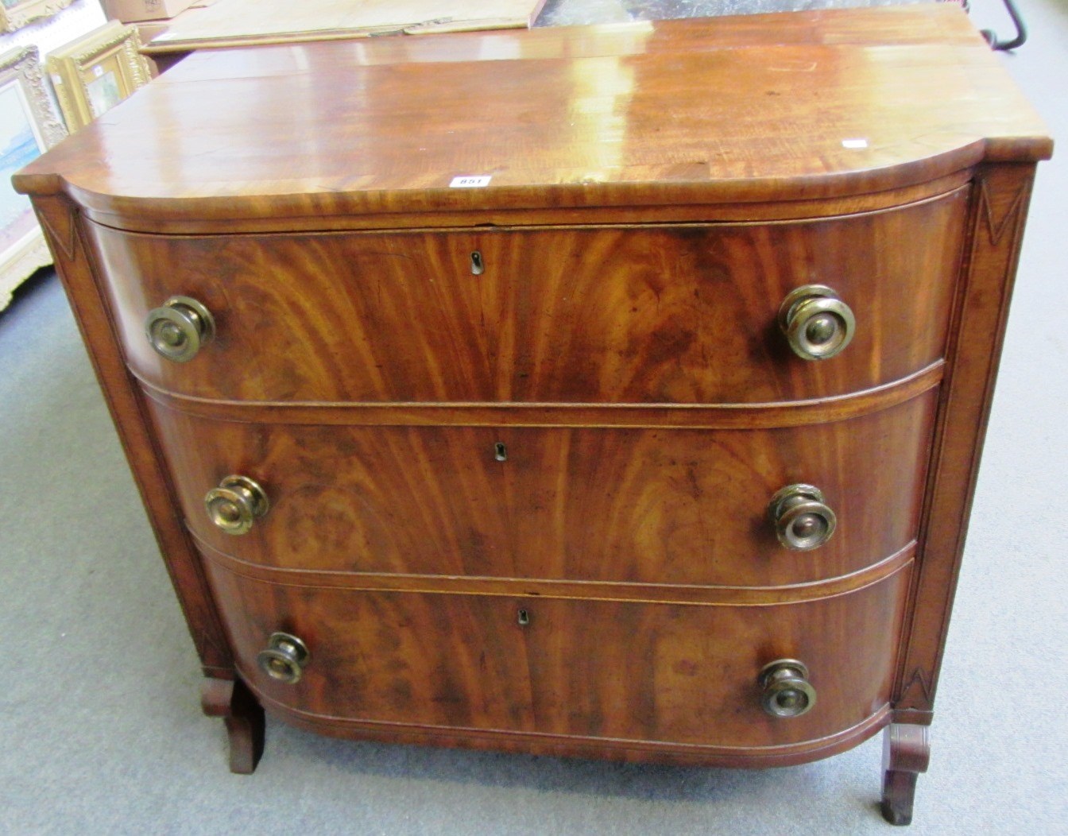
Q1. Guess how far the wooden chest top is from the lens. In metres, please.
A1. I'd say 1.67m.

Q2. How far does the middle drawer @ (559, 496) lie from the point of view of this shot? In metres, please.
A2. Close to 1.73m.

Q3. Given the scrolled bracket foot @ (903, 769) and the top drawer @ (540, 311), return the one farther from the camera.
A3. Farther: the scrolled bracket foot

